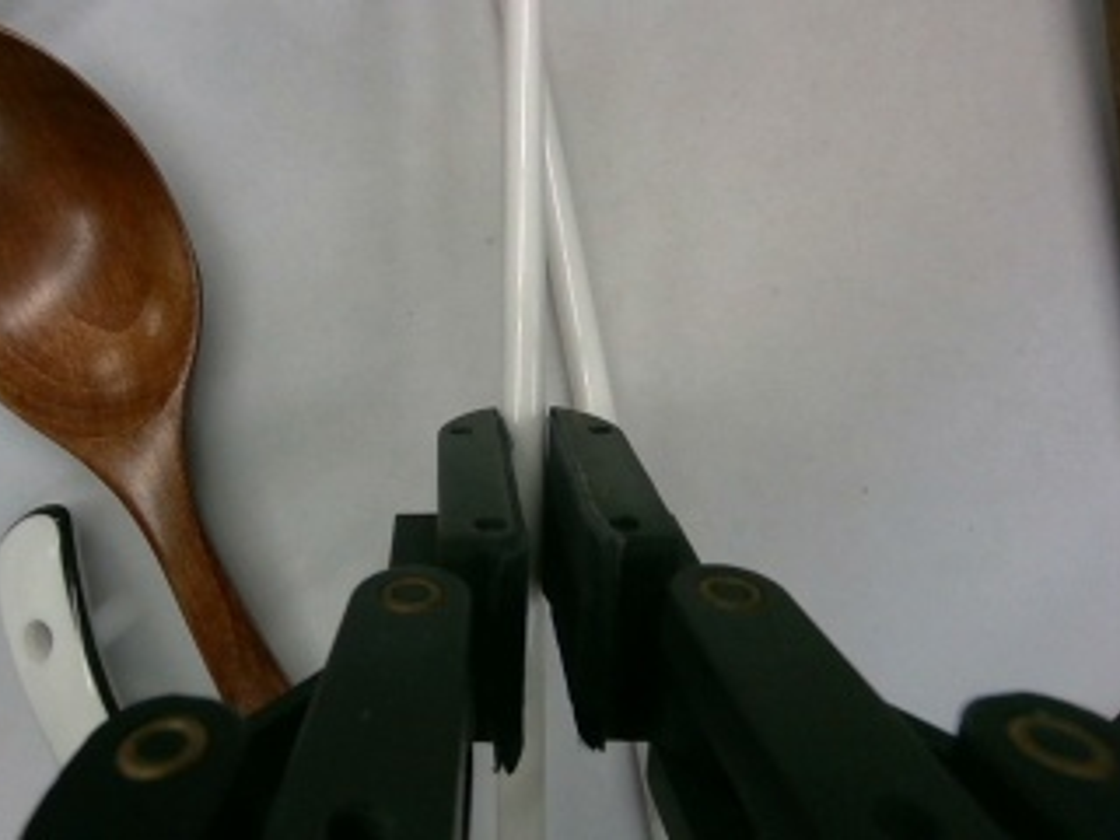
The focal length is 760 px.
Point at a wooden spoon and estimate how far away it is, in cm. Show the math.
Pixel: (43, 236)
Edge pixels: (19, 414), (197, 303)
Size in pixels = √((197 - 19)² + (414 - 303)²) = 210 px
Physical size ≈ 3.3 cm
Distance from the camera = focal length × physical size / size in pixels = 760 × 3.3 / 210 = 11.9 cm
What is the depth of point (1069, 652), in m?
0.141
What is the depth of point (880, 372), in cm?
14.1
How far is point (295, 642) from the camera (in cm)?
13.1
